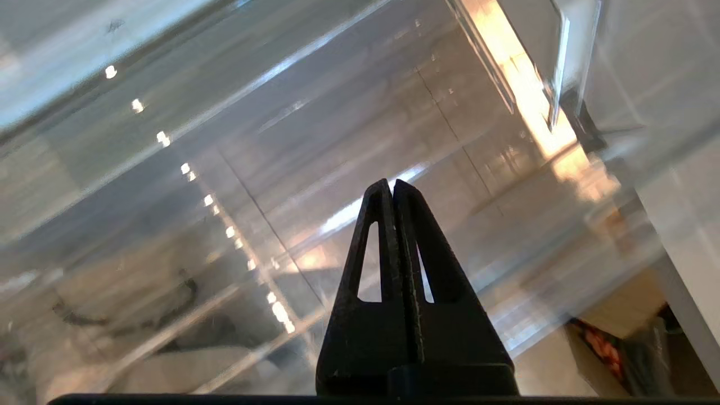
how far apart point 671,374 and point 38,19
Use m. Round it.

about 1.33 metres

Point 72,75 and point 27,30: distance in m? Round it.

about 0.04 metres

I want to know how far point 671,374 is from the camera. Use m. Round it.

about 0.92 metres

If I'm looking through this camera, how far away is point 72,75 in m? Round it.

about 0.24 metres

